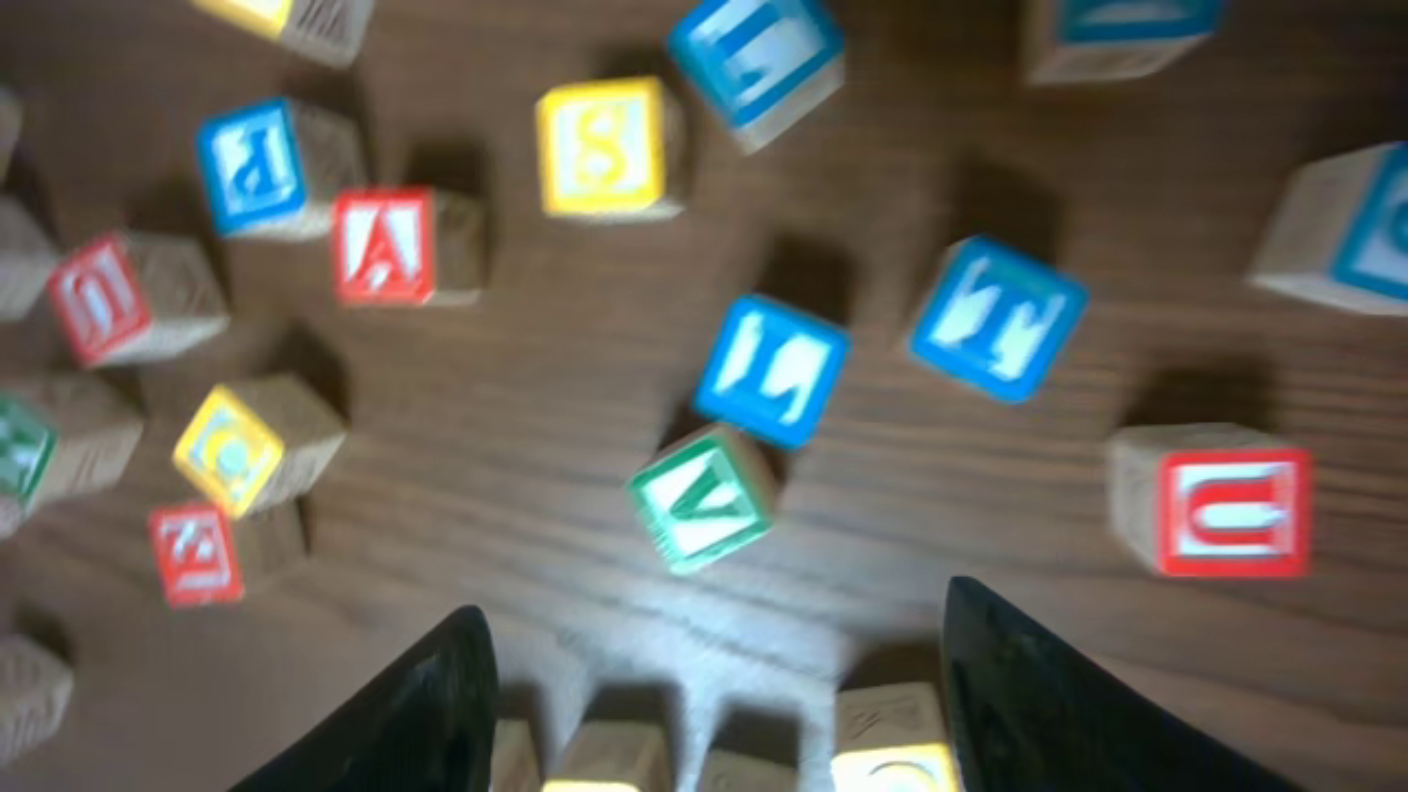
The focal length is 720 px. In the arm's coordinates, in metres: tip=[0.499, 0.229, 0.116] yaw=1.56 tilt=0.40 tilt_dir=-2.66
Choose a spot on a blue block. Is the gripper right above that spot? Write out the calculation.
Blue block: pixel (779, 353)
Spot straight below the gripper: (767, 498)
Gap right in the image ≈ 0.003 m
Gap up in the image ≈ 0.038 m
Image right, in the arm's axes = (cos(yaw), sin(yaw)) = (cos(1.56), sin(1.56)) = (0.011, 1.000)
Image up, in the arm's axes = (-sin(yaw), cos(yaw)) = (-1.000, 0.011)
Move = gap right × image right + gap up × image up = 0.003 × (0.011, 1.000) + 0.038 × (-1.000, 0.011) = (-0.038, 0.003) m
Goal = tip + move = (0.499, 0.229) + (-0.038, 0.003) = (0.461, 0.232) m
Distance to move = √((-0.038)² + 0.003²) = 0.038 m
Lined up (within 0.02 m)? 0.038 ≥ 0.02, so no
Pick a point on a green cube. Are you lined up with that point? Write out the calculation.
Green cube: pixel (707, 487)
Spot straight below the gripper: (767, 498)
Gap right in the image ≈ -0.015 m
Gap up in the image ≈ 0.003 m
Image right, in the arm's axes = (cos(yaw), sin(yaw)) = (cos(1.56), sin(1.56)) = (0.011, 1.000)
Image up, in the arm's axes = (-sin(yaw), cos(yaw)) = (-1.000, 0.011)
Move = gap right × image right + gap up × image up = -0.015 × (0.011, 1.000) + 0.003 × (-1.000, 0.011) = (-0.003, -0.015) m
Goal = tip + move = (0.499, 0.229) + (-0.003, -0.015) = (0.496, 0.214) m
Distance to move = √((-0.003)² + (-0.015)²) = 0.015 m
Lined up (within 0.02 m)? 0.015 < 0.02, so yes
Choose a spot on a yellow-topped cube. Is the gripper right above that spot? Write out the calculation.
Yellow-topped cube: pixel (608, 119)
Spot straight below the gripper: (767, 498)
Gap right in the image ≈ -0.040 m
Gap up in the image ≈ 0.095 m
Image right, in the arm's axes = (cos(yaw), sin(yaw)) = (cos(1.56), sin(1.56)) = (0.011, 1.000)
Image up, in the arm's axes = (-sin(yaw), cos(yaw)) = (-1.000, 0.011)
Move = gap right × image right + gap up × image up = -0.040 × (0.011, 1.000) + 0.095 × (-1.000, 0.011) = (-0.095, -0.039) m
Goal = tip + move = (0.499, 0.229) + (-0.095, -0.039) = (0.404, 0.190) m
Distance to move = √((-0.095)² + (-0.039)²) = 0.103 m
Lined up (within 0.02 m)? 0.103 ≥ 0.02, so no
